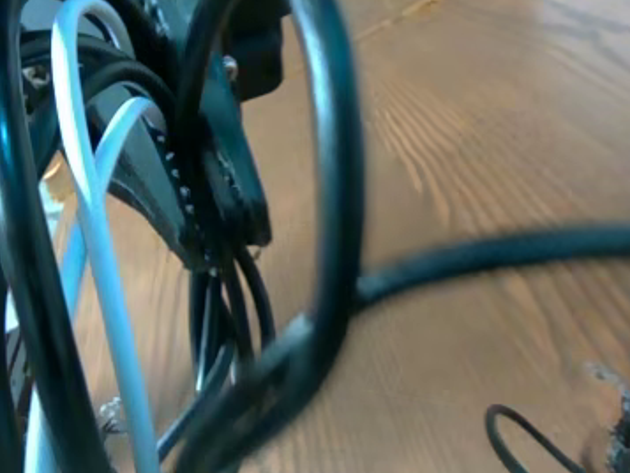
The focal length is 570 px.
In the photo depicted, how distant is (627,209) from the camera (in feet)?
1.263

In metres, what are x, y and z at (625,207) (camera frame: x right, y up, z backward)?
(0.216, 0.020, -0.387)

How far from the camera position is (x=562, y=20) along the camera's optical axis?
0.643 m

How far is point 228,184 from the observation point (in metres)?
0.112

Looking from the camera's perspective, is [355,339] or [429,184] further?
[429,184]

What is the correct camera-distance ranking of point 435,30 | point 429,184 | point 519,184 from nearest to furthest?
point 519,184
point 429,184
point 435,30

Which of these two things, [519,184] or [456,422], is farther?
[519,184]

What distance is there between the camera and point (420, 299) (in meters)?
0.406

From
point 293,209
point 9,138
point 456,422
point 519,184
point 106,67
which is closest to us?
point 9,138

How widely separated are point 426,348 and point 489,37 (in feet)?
1.536

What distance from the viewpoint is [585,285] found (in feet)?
1.158

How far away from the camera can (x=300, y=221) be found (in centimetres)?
55.8

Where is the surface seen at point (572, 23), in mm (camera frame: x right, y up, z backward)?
(285, 235, -625)

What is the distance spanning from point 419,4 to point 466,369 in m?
0.688

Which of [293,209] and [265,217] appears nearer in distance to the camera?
[265,217]

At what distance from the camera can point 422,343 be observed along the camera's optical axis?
376 mm

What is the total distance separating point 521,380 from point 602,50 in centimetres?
39.1

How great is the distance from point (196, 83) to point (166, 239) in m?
0.031

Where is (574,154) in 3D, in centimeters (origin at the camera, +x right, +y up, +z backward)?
(21.0, 6.6, -45.4)

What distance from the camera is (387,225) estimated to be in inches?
19.39

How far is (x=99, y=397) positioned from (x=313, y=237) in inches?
9.03

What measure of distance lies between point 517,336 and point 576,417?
0.066 metres

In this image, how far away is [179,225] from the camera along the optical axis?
0.110 meters
